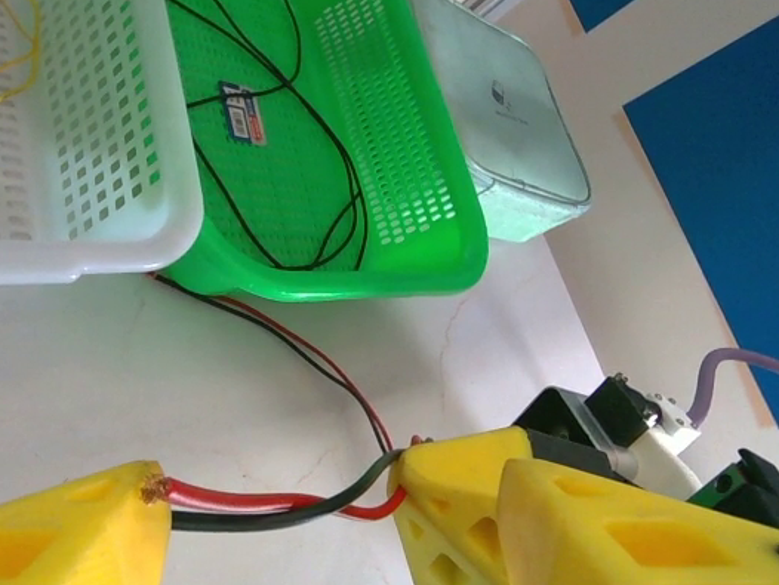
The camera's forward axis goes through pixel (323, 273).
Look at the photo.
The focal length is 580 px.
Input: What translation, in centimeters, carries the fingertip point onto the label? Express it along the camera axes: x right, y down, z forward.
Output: -6.3, -15.1, 36.4
